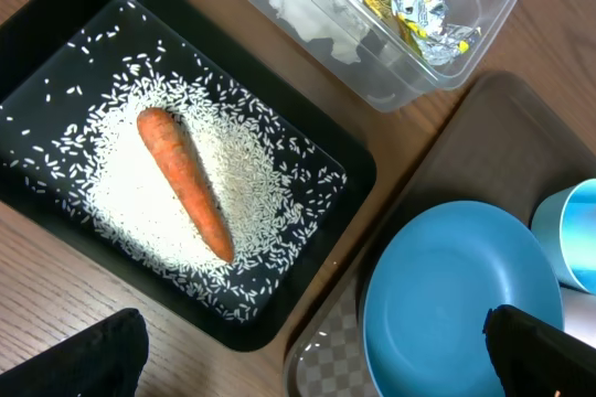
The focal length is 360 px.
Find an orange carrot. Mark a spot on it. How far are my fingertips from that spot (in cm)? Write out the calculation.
Where the fingertips would meet: at (310, 326), depth: about 9.5 cm
Orange carrot: at (165, 142), depth: about 26.0 cm
Ahead = object depth - fingertip depth = 26.0 - 9.5 = 16.5 cm
Right of the fingertips: about -10.8 cm
Down from the fingertips: about -7.5 cm
Straight-line distance = sqrt(ahead^2 + right^2 + down^2) = sqrt(16.5^2 + (-10.8)^2 + (-7.5)^2) = 21.1 cm
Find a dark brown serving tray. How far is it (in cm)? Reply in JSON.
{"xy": [508, 156], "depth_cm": 38.9}
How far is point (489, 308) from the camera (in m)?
0.355
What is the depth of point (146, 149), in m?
0.283
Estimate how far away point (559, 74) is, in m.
0.426
